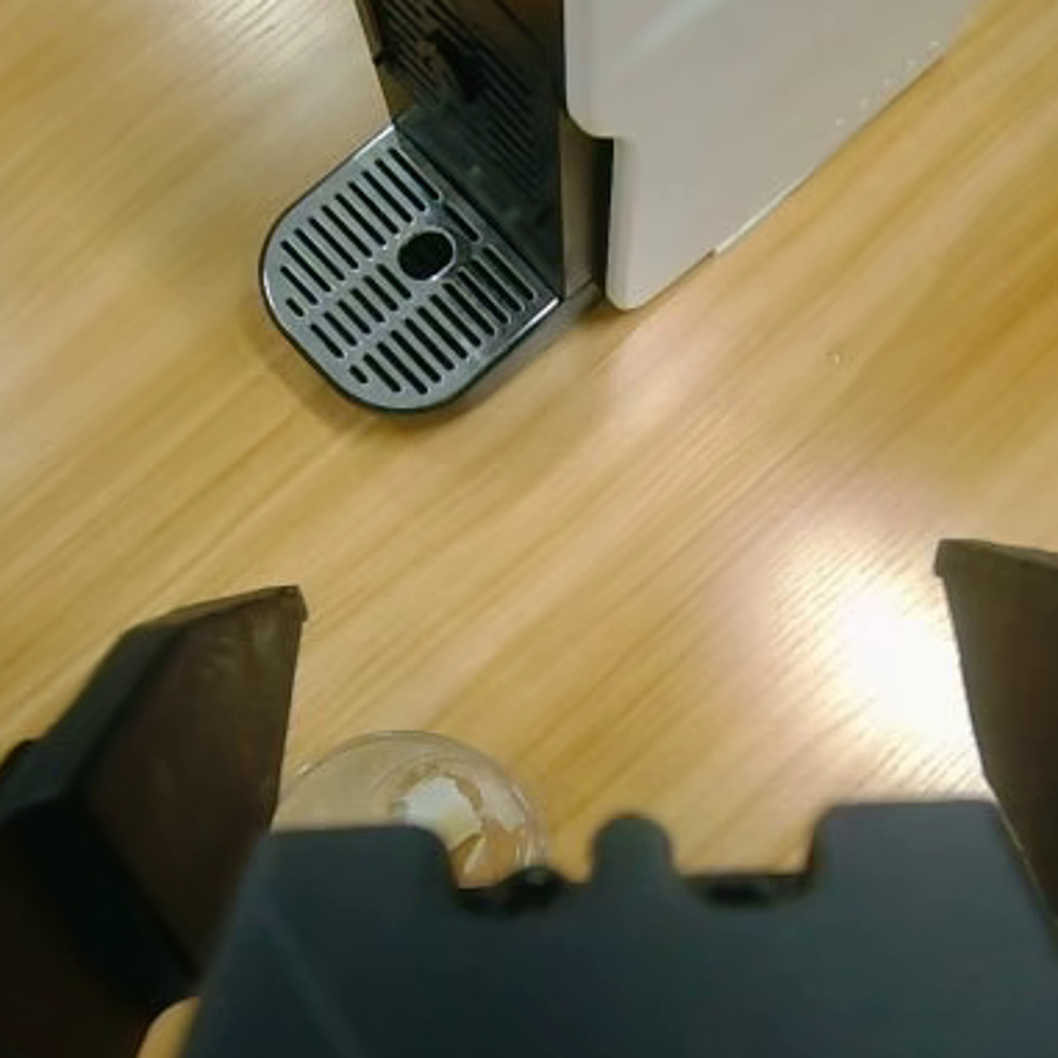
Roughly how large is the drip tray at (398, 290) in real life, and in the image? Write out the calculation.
Physical span ≈ 8.3 cm
Edges: (309, 195), (479, 378)
Apparent span = sqrt((479 - 309)^2 + (378 - 195)^2) = 250 px
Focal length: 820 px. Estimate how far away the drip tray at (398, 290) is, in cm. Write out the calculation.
Depth = focal length * physical span / apparent span = 820 * 8.3 / 250 = 27.2 cm
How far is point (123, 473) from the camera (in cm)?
28.5
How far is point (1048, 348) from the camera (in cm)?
30.6
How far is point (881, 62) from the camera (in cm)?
27.2
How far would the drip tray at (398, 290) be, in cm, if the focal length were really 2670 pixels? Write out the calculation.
Depth = focal length * physical span / apparent span = 2670 * 8.3 / 250 = 88.6 cm
